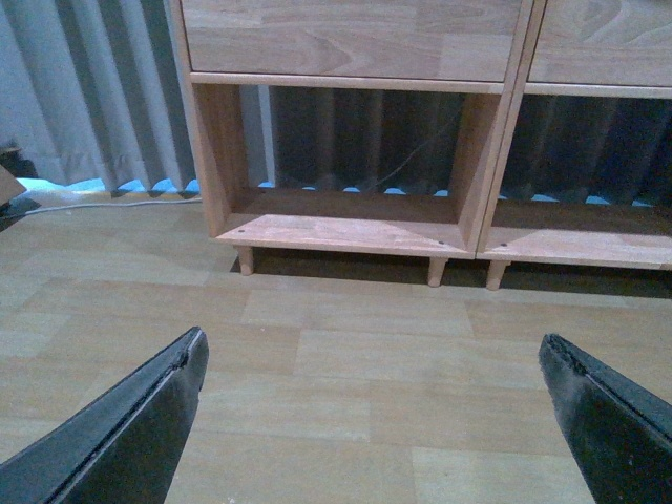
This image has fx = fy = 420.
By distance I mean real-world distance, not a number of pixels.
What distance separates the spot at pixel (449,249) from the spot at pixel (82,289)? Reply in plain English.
The distance is about 85.5cm.
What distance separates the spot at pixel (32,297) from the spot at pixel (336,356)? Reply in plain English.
The distance is about 71.1cm.
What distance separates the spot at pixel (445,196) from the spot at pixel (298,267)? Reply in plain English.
The distance is about 45.0cm.
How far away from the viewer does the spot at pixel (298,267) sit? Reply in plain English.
The spot at pixel (298,267) sits about 106.4cm away.
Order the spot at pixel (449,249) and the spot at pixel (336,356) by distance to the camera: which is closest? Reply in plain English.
It looks like the spot at pixel (336,356) is nearer.
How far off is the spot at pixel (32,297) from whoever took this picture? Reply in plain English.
94.3cm, roughly.
